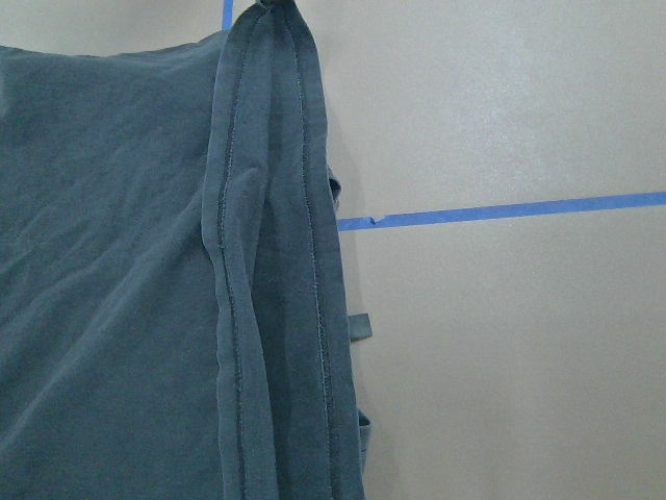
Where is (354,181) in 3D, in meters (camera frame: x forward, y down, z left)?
(0.384, -0.053, -0.016)

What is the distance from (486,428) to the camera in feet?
1.00

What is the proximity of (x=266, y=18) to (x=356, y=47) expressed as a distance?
3.34 inches

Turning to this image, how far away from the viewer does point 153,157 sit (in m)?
0.41

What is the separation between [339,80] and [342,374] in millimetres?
252

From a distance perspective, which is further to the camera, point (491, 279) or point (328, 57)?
point (328, 57)

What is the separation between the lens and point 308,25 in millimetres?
453

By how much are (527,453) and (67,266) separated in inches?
14.47

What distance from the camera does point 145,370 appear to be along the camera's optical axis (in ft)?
1.15

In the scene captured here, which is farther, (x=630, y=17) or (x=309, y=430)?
(x=630, y=17)

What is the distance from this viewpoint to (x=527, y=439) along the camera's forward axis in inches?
11.82

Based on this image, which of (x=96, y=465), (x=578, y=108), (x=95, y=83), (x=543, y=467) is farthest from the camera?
(x=95, y=83)

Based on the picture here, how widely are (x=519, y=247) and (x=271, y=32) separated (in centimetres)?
28.3

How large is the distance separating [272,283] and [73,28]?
0.37 metres

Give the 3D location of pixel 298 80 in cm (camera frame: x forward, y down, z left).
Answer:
(41.9, -14.6, 3.1)

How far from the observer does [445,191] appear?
36.7 cm

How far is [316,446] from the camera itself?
306 mm

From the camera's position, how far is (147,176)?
1.342 feet

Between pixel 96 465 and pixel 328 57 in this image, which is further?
pixel 328 57

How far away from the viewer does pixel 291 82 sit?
0.42 meters

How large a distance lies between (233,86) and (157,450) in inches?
11.46

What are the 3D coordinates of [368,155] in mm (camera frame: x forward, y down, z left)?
(390, -75, -28)

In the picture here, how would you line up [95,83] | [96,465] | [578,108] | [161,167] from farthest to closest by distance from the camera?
[95,83] → [161,167] → [578,108] → [96,465]
